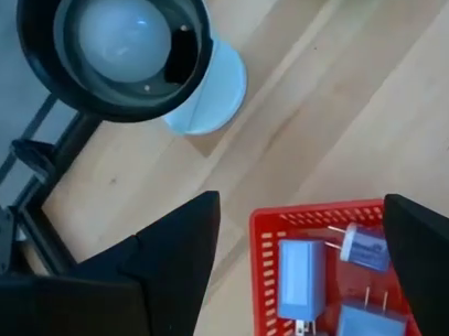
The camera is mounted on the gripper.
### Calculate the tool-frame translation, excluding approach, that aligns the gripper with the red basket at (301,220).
1.7 cm to the right and 9.7 cm down.

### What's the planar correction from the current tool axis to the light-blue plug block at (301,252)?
1.4 cm to the right and 10.4 cm down.

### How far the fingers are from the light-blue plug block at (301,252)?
About 15.8 cm.

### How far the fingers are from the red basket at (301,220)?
About 17.8 cm.

